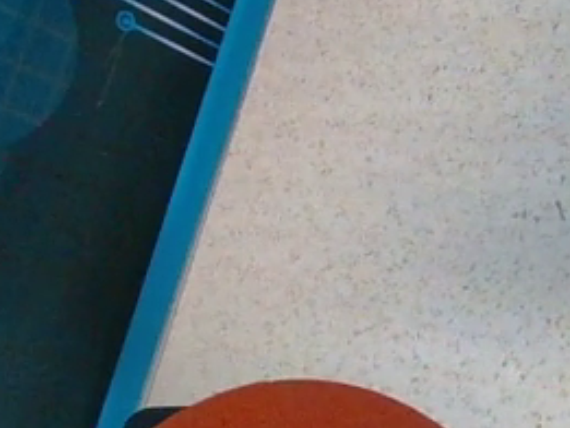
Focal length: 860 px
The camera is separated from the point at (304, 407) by 9.8 cm.
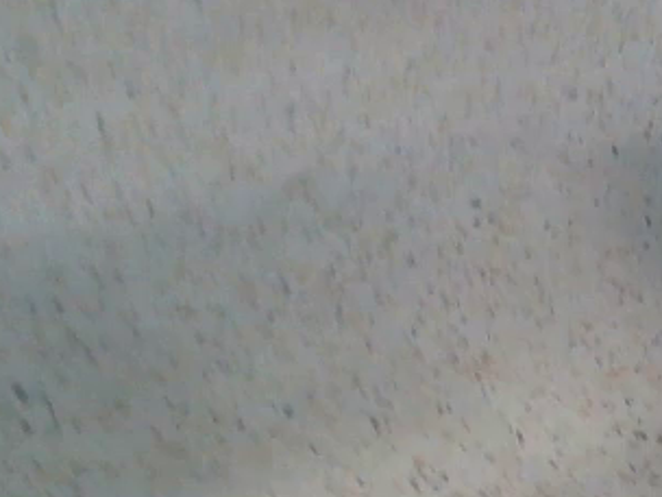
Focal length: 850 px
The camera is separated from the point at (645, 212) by 33.3 cm.
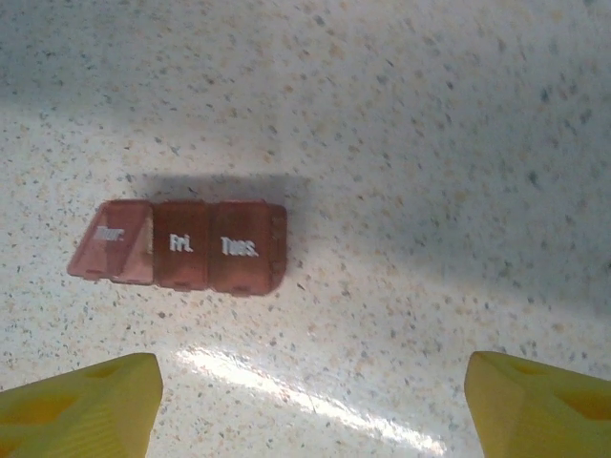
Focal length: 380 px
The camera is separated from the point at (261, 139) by 17.5 cm.
